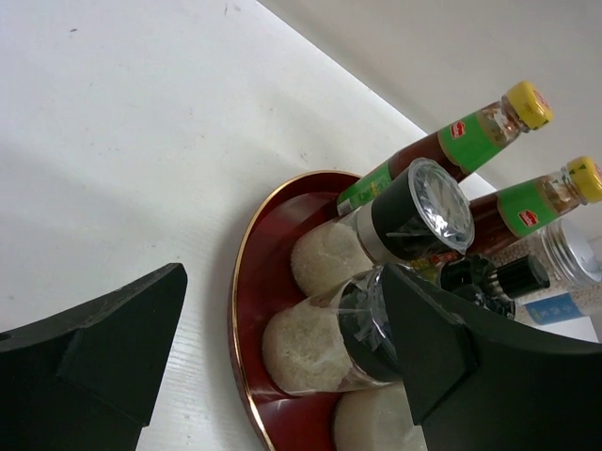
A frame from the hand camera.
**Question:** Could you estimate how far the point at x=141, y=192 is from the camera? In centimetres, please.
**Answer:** 25.9 cm.

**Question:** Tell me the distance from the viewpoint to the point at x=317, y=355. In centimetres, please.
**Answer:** 21.7 cm.

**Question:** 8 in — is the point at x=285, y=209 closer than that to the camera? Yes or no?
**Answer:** No.

